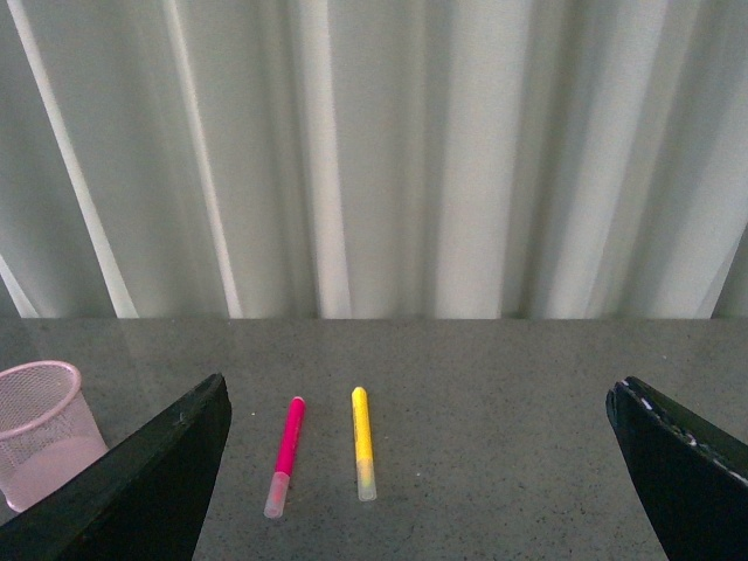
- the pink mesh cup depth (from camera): 355 millimetres
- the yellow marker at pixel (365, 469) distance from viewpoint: 424 millimetres
